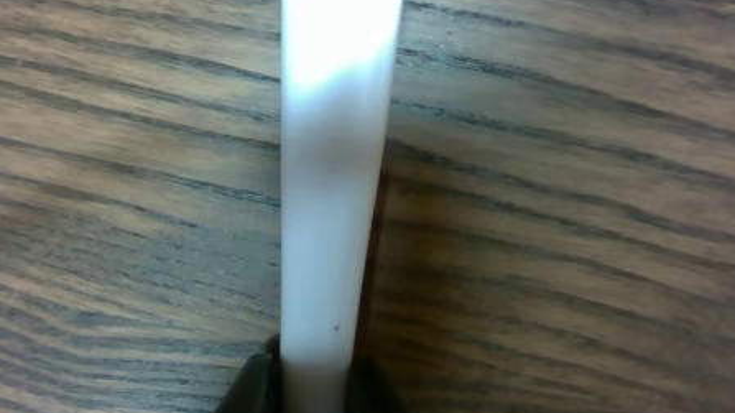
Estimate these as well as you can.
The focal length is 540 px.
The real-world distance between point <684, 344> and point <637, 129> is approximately four centimetres.
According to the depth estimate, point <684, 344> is ten centimetres from the camera.
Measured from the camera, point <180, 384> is ten centimetres away.
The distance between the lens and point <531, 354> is ten centimetres.
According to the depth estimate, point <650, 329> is ten centimetres from the camera.
